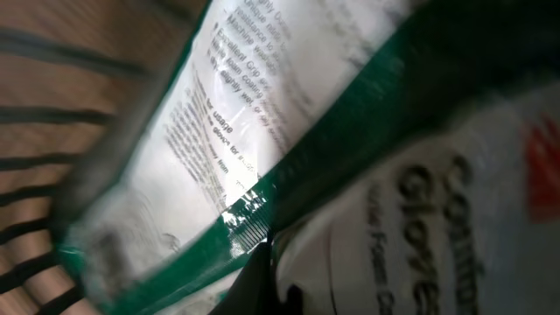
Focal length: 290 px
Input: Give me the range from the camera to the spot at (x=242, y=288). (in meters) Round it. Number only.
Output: 0.06
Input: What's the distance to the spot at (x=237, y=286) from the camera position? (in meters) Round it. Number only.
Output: 0.06
